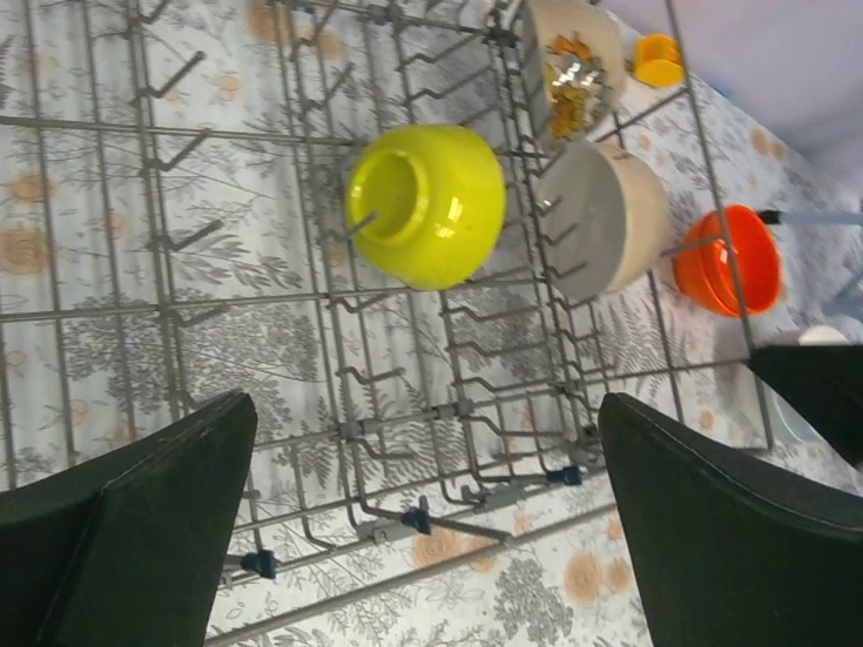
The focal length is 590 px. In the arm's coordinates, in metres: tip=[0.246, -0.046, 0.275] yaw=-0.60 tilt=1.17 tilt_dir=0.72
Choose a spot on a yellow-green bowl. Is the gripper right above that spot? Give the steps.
Yellow-green bowl: at (425, 179)
Where the gripper would land: (220, 435)
Gap right in the image ≈ 0.081 m
Gap up in the image ≈ 0.145 m
Image right, in the arm's axes = (cos(yaw), sin(yaw)) = (cos(-0.60), sin(-0.60)) = (0.825, -0.565)
Image up, in the arm's axes = (-sin(yaw), cos(yaw)) = (0.565, 0.825)
Move = gap right · image right + gap up · image up = 0.081 · (0.825, -0.565) + 0.145 · (0.565, 0.825) = (0.149, 0.074) m
Goal = tip + move = (0.246, -0.046) + (0.149, 0.074) = (0.395, 0.028) m
Distance to move = √(0.149² + 0.074²) = 0.166 m
Lined up (within 0.02 m)? 0.166 ≥ 0.02, so no
